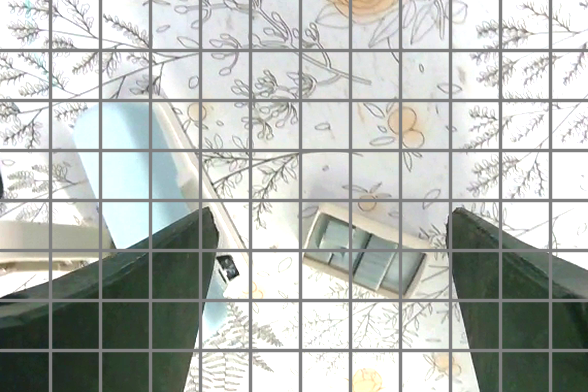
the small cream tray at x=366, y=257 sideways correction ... 1.7 cm right
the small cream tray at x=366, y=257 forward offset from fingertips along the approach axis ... 1.7 cm
